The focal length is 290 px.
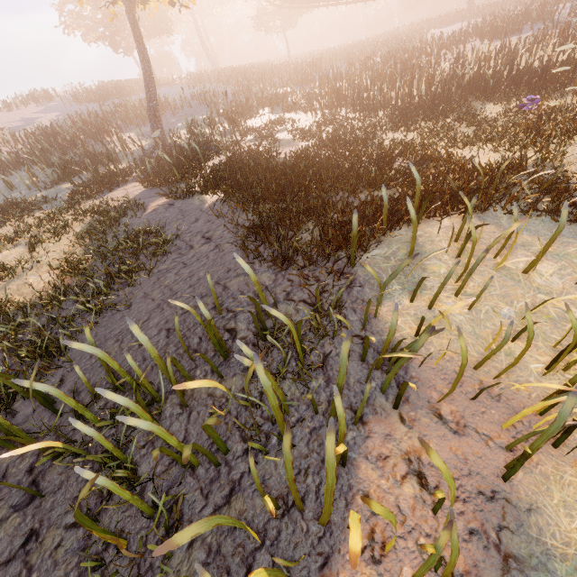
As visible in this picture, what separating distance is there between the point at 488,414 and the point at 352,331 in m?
1.66

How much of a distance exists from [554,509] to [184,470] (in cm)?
325

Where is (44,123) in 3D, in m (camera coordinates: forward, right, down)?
(25.95, -21.94, -14.88)

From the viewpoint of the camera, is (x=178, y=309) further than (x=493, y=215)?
No

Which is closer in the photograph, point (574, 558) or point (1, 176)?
point (574, 558)

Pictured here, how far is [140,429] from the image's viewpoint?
3.23m

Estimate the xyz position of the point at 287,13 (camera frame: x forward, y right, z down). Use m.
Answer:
(35.50, -0.17, -33.78)

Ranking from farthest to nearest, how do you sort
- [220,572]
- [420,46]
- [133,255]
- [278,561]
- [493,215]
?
[420,46] > [133,255] > [493,215] > [220,572] > [278,561]

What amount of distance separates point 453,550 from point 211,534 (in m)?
1.77

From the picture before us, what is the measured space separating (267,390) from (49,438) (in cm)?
298

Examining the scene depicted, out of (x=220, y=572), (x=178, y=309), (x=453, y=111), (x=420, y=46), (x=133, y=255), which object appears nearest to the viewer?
(x=220, y=572)

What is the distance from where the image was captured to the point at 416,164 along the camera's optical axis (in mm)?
8289

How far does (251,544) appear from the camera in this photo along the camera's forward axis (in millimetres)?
2219

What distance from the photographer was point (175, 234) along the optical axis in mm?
7289

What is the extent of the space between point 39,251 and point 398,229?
9884mm

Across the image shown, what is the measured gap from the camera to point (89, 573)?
220 centimetres

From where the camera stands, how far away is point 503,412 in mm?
3080

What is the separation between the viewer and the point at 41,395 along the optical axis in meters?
3.67

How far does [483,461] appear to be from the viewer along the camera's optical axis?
105 inches

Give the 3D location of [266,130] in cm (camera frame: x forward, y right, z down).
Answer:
(1436, -110, -788)

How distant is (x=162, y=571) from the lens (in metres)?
2.21

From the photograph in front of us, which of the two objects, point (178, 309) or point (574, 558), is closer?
point (574, 558)

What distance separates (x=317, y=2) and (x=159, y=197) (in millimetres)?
31339
